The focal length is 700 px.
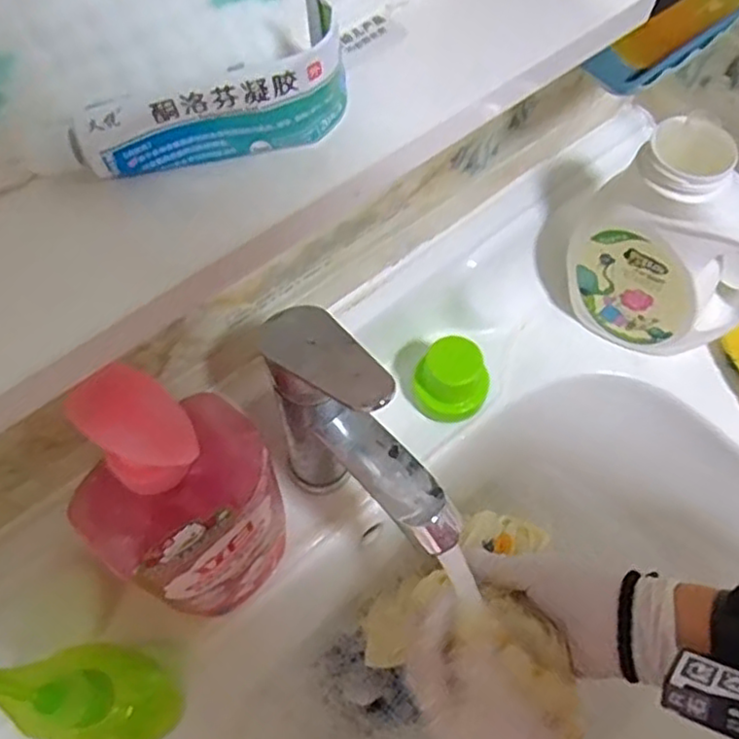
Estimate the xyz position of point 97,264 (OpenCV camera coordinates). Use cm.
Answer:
(-7.6, -2.9, 19.5)

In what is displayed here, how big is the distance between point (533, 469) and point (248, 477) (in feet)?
1.139

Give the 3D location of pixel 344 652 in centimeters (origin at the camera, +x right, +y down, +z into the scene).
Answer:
(-2.0, 23.2, 57.0)

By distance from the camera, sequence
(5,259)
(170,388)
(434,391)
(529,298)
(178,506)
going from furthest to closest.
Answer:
(529,298) → (434,391) → (170,388) → (178,506) → (5,259)

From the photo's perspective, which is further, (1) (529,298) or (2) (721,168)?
(1) (529,298)

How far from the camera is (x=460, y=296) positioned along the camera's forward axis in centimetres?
56.8

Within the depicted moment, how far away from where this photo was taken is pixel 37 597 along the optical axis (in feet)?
1.439

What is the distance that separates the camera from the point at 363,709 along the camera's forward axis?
1.809 ft

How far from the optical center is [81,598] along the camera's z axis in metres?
0.444

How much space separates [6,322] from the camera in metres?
0.186

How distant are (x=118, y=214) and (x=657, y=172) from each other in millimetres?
373

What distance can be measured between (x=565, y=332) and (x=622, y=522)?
6.95 inches

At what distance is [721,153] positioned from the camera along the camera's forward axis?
1.495 feet

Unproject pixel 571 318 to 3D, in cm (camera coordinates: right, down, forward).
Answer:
(17.7, -4.5, 61.0)

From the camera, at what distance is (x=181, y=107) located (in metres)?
0.186

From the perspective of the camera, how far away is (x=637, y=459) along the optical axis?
1.985 feet

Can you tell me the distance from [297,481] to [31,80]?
1.199 ft

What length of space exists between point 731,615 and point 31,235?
400mm

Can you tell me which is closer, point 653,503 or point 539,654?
point 539,654

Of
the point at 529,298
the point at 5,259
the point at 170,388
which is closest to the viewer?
the point at 5,259

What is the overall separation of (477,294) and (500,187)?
0.285ft

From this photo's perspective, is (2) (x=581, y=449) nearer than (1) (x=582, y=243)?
No

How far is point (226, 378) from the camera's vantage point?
479 mm
